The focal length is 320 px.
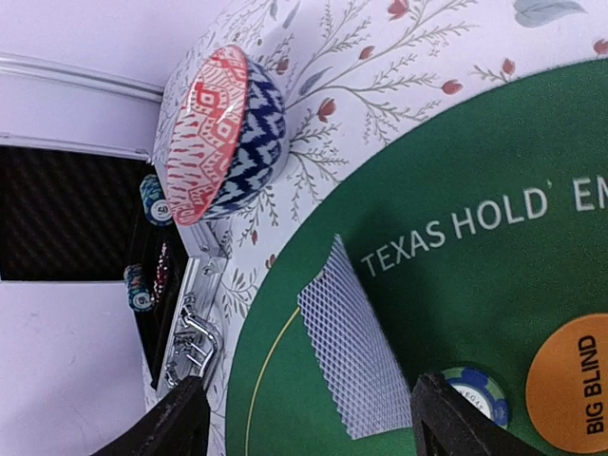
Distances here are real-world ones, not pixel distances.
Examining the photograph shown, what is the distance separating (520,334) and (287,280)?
0.13 m

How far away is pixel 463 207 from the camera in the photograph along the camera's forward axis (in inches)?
4.53

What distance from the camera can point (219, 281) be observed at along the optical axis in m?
0.27

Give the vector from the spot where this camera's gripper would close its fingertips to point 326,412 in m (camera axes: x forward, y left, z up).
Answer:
(0.063, -0.010, -0.049)

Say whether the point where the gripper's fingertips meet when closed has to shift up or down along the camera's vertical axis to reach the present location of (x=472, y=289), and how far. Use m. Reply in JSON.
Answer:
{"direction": "up", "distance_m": 0.029}

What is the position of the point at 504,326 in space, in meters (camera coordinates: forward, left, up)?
(0.097, -0.071, -0.036)

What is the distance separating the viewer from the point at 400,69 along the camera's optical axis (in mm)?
144

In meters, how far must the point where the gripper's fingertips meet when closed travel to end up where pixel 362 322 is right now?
0.05

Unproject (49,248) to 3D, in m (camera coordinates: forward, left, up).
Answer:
(0.342, 0.345, -0.030)

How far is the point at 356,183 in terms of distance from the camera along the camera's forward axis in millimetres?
158

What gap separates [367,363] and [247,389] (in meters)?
0.12

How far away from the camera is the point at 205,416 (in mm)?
91

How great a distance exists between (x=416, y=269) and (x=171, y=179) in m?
0.18

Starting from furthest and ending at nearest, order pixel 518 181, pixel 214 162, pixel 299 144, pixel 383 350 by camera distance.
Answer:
1. pixel 214 162
2. pixel 299 144
3. pixel 383 350
4. pixel 518 181

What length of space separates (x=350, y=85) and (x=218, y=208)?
10.0cm

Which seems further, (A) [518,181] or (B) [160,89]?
(B) [160,89]

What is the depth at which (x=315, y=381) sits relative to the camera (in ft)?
0.54

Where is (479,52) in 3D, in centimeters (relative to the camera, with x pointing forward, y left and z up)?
(11.2, -7.4, 7.4)

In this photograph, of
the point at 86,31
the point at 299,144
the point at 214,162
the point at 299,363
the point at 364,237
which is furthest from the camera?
the point at 86,31

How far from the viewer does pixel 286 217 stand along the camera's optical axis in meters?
0.20

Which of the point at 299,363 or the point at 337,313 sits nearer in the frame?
the point at 337,313

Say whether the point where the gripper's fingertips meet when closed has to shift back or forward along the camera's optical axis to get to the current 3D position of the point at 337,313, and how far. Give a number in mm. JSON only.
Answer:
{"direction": "forward", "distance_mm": 59}

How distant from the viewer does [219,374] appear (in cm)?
25.7

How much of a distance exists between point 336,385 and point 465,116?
13.7 centimetres

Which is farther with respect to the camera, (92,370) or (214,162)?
(92,370)

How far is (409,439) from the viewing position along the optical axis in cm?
11.7

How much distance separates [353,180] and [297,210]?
47mm
